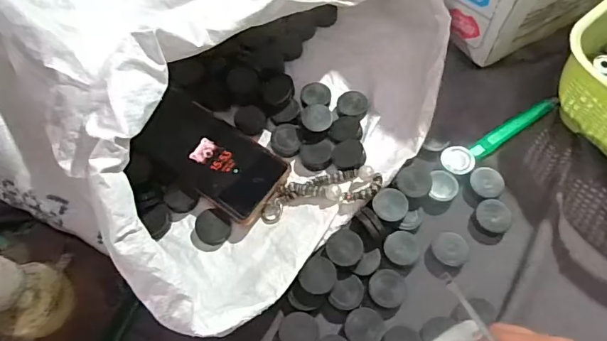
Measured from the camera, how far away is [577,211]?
1.421ft

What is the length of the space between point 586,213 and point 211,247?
36.3cm

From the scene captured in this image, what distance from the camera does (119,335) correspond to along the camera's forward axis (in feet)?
1.26

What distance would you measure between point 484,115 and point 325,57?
191 mm

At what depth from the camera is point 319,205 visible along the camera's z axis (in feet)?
1.38

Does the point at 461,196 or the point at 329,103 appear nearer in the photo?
the point at 461,196

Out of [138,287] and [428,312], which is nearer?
[138,287]

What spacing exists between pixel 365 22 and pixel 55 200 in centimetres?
39.4

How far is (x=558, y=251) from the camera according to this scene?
0.41 m

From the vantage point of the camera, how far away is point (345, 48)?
0.53 m

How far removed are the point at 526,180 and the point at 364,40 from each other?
241 mm

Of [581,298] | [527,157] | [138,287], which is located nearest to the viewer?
[138,287]

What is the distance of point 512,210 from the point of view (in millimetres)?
429

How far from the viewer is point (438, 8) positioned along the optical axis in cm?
46.3

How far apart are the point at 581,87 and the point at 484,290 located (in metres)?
0.21

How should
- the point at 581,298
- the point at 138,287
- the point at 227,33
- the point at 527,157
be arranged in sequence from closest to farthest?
the point at 138,287
the point at 227,33
the point at 581,298
the point at 527,157

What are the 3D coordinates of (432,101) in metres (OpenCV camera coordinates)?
(0.132, -0.071, 0.457)

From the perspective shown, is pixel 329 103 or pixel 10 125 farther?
pixel 329 103

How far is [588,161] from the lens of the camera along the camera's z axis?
0.46m

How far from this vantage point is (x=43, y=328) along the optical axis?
358mm

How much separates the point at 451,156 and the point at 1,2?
1.364 ft

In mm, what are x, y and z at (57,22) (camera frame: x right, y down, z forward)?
(-205, -124, 372)

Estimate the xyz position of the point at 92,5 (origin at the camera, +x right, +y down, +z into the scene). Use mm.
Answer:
(-200, -157, 422)
